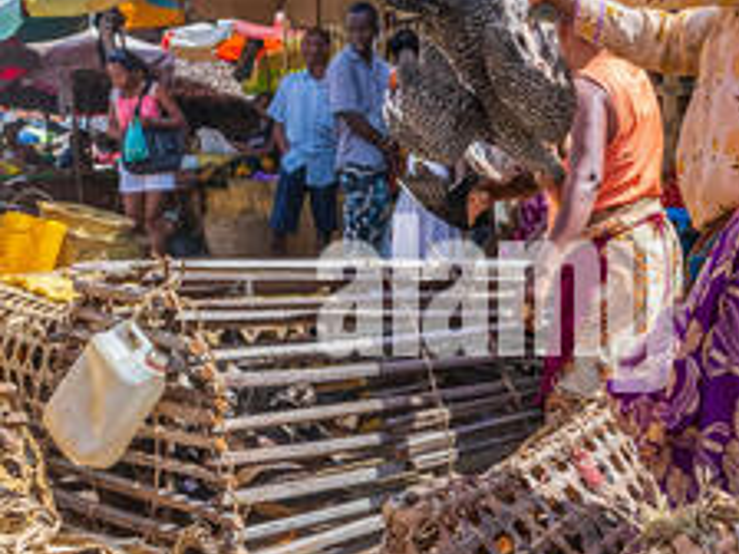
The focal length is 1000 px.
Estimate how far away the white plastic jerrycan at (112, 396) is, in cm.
217.8
